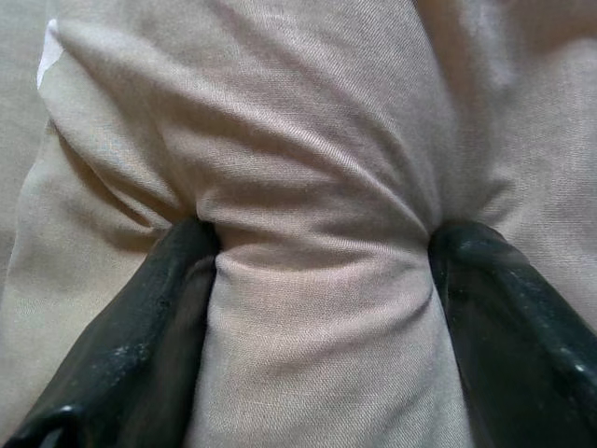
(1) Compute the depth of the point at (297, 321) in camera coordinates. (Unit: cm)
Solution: around 7.2 centimeters
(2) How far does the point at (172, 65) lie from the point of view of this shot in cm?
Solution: around 7.7 centimeters
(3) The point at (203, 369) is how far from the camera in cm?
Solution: around 7.5 centimeters
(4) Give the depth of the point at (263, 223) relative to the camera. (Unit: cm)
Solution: around 7.6 centimeters
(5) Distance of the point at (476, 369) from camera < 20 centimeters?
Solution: yes
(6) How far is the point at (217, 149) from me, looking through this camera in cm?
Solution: around 7.4 centimeters
